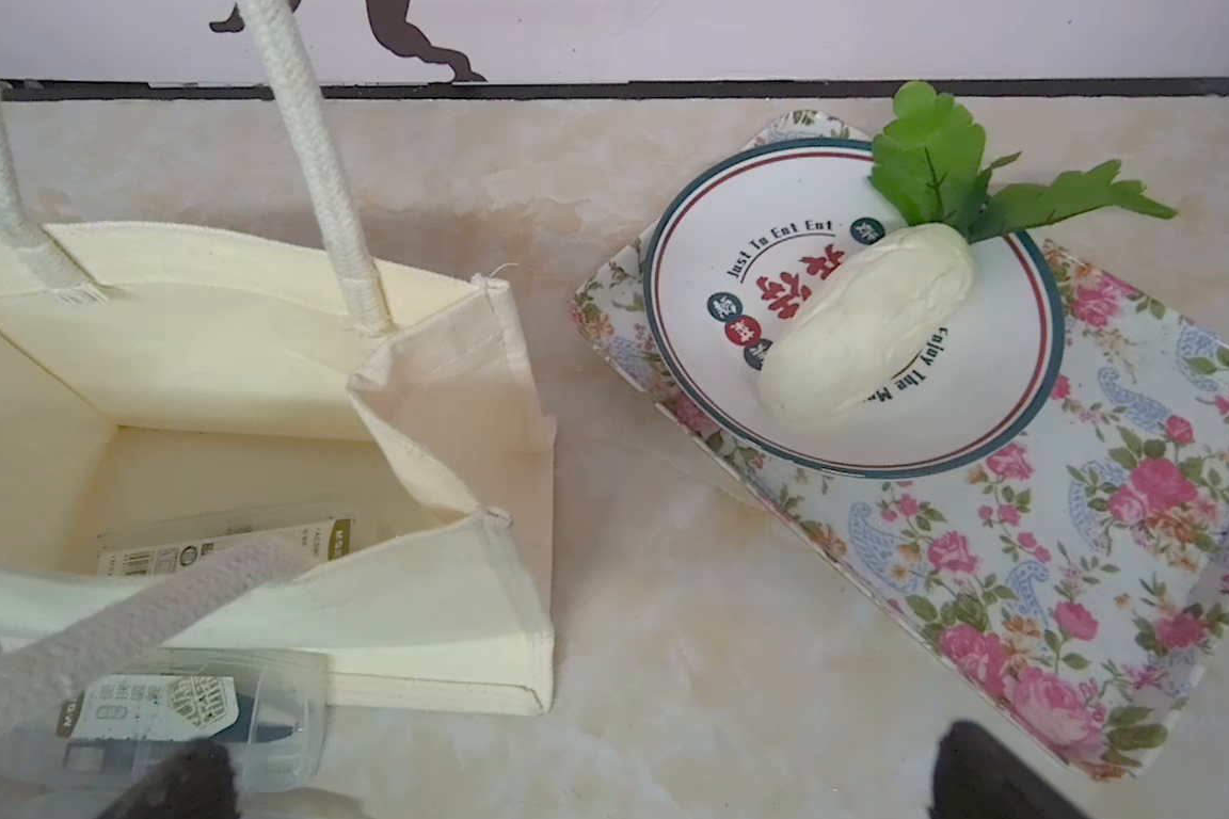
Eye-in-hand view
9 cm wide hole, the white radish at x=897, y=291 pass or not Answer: yes
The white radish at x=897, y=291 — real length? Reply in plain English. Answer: From one end to the other, the white radish at x=897, y=291 is roughly 12.4 cm.
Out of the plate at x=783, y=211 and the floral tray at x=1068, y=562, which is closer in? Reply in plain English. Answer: Depth-wise, of the plate at x=783, y=211 and the floral tray at x=1068, y=562, the nearer is the floral tray.
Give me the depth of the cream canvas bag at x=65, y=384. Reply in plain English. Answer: The z-distance from the camera to the cream canvas bag at x=65, y=384 is 31.0 cm.
